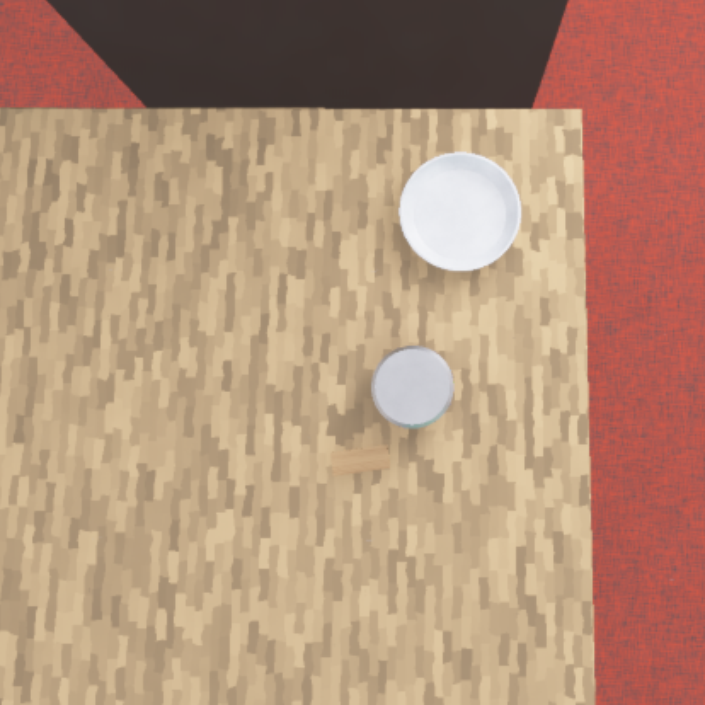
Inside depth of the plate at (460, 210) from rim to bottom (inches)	0.6
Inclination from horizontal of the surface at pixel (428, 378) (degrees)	0
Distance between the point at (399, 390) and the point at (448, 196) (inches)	8.7
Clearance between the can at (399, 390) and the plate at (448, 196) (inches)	3.5
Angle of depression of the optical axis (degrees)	83
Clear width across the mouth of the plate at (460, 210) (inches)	5.0
